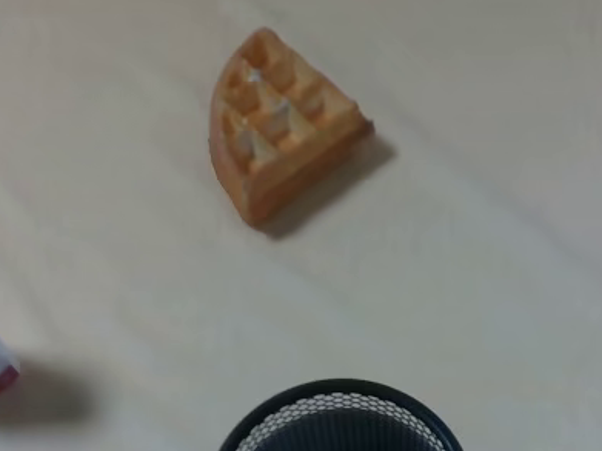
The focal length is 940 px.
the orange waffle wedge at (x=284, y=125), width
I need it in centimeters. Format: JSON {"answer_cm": 7.4}
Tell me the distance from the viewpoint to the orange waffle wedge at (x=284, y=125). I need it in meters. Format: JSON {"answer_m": 0.462}
